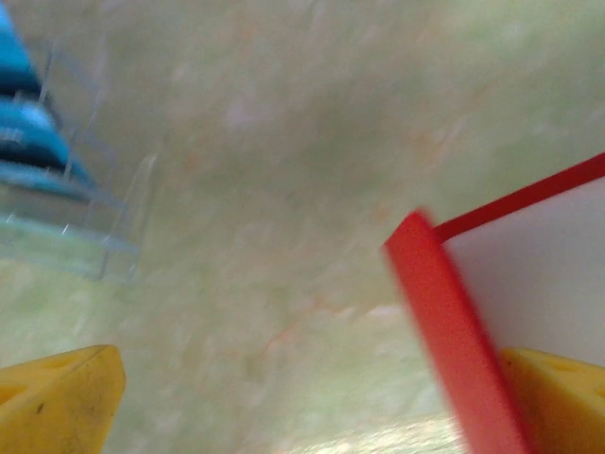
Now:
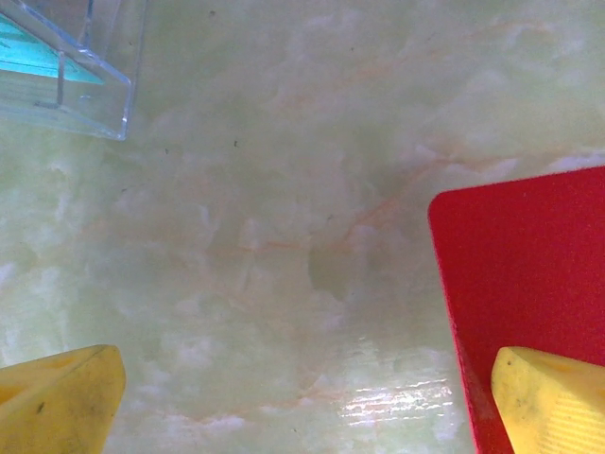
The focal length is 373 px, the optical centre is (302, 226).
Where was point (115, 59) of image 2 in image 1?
[125, 234]
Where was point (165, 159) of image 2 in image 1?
[155, 298]
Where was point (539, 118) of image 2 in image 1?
[363, 287]
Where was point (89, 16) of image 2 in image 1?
[109, 207]
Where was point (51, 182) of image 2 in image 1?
[72, 308]
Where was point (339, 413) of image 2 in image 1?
out of view
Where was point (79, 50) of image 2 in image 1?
[104, 232]
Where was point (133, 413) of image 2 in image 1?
out of view
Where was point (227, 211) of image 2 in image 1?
[194, 331]
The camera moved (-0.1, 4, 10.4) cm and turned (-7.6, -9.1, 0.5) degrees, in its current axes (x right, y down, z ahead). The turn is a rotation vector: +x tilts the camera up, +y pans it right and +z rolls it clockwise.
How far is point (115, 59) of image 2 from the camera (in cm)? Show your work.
Same point in image 1: (125, 234)
Lens distortion: small
Corrected for the turn = (125, 234) rotated by (7.6, 9.1, -0.5) degrees = (192, 186)
Shift in y = 186 − 59 = 127 px
Pixels from centre = 186 − 226 = -40 px
Depth = (focal length × move down − pixels from centre × move ahead) ÷ shift = (373 × 4 − (-40) × 10.4) ÷ 127 = (1492 − (-416)) ÷ 127 = 1908 ÷ 127 = 15.0 cm
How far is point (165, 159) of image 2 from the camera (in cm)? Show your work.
Same point in image 1: (155, 298)
Lens distortion: small
Corrected for the turn = (155, 298) rotated by (7.6, 9.1, -0.5) degrees = (222, 246)
Shift in y = 246 − 159 = 87 px
Pixels from centre = 246 − 226 = 20 px
Depth = (focal length × move down − pixels from centre × move ahead) ÷ shift = (373 × 4 − 20 × 10.4) ÷ 87 = (1492 − 208) ÷ 87 = 1284 ÷ 87 = 14.8 cm
